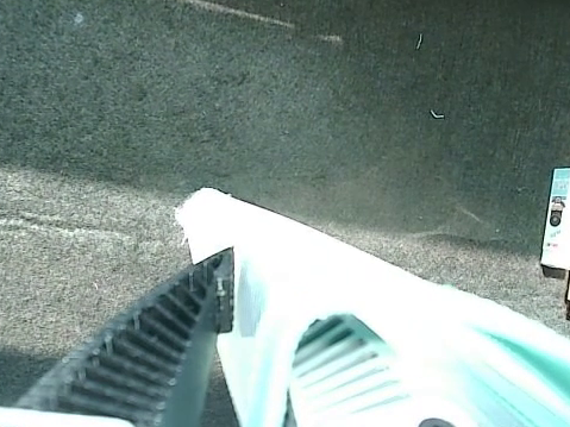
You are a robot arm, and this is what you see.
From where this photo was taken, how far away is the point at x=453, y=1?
~9.0 inches.
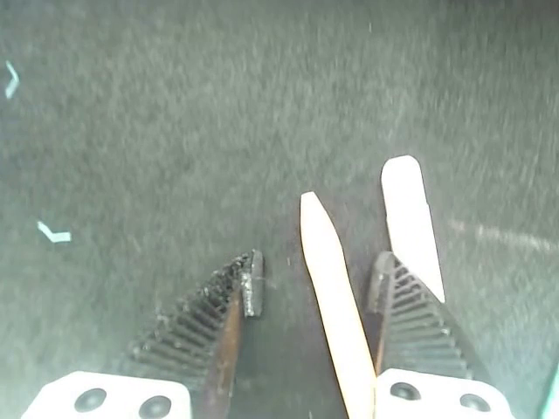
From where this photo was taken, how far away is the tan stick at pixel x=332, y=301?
~4.4 inches.
